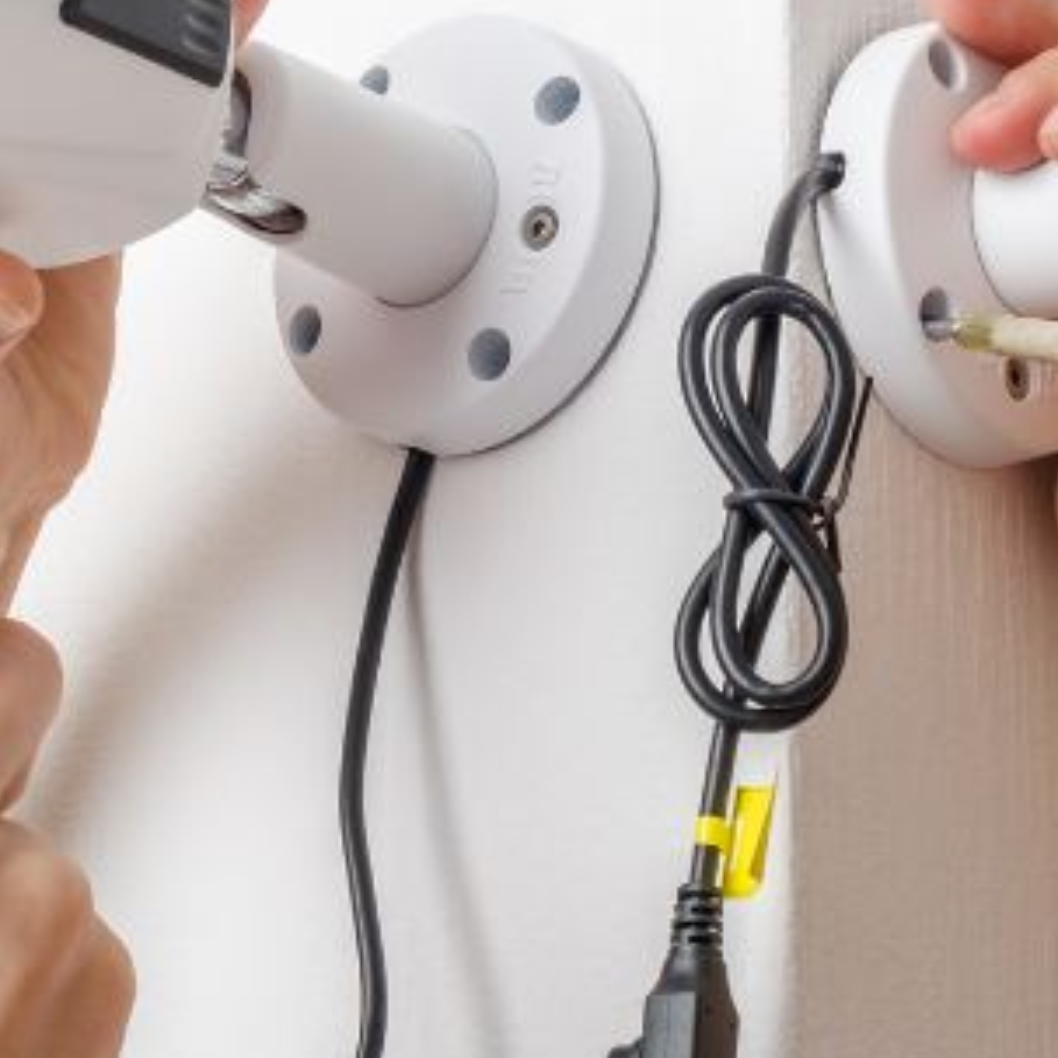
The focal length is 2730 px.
<question>What's the real length of the circular wall mount plate at 927,256, longest dimension?</question>
<answer>About 0.085 m</answer>
<question>How much distance lies between the circular wall mount plate at 927,256 and the cable connector at 686,1052, point to point?</question>
<answer>About 0.164 m</answer>
<question>What's the camera's distance to the cable connector at 686,1052?</question>
<answer>About 0.456 m</answer>
